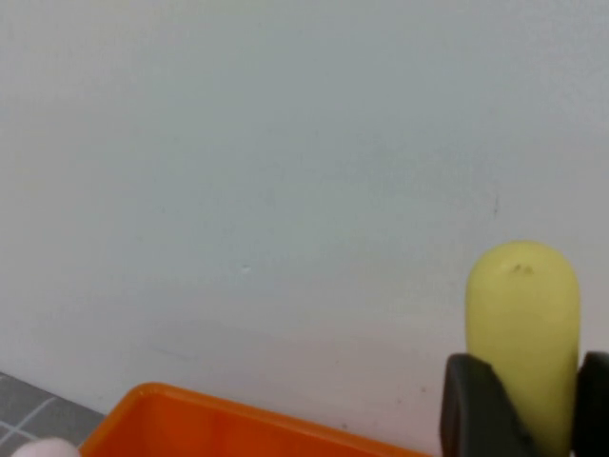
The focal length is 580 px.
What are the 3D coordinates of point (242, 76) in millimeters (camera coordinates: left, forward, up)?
(28, 270, 77)

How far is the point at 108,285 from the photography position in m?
0.369

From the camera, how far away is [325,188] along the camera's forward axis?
0.903 feet

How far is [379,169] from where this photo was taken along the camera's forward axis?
26.1 cm

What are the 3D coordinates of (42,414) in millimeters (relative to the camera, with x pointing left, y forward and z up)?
(178, 399, -118)

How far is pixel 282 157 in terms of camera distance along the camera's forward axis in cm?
27.8

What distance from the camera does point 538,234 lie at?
0.800 ft

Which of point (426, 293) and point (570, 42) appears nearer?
point (570, 42)

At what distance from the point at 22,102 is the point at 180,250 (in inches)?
4.86

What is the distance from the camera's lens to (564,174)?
9.05 inches

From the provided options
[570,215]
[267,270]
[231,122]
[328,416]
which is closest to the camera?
[570,215]

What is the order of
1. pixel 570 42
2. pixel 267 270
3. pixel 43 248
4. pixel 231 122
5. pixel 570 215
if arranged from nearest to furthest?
1. pixel 570 42
2. pixel 570 215
3. pixel 231 122
4. pixel 267 270
5. pixel 43 248

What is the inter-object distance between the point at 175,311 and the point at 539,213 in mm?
217

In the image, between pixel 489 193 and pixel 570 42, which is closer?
pixel 570 42

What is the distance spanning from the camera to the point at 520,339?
113mm

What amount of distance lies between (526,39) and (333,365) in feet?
0.618

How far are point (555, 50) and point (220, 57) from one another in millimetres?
144

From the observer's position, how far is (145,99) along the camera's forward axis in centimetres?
29.7

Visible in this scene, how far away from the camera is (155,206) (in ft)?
1.063

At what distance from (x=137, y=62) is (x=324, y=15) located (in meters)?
0.103

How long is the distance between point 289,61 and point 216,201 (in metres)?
0.086

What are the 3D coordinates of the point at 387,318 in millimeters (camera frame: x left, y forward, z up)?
(-43, 293, -39)

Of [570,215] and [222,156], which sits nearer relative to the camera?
[570,215]
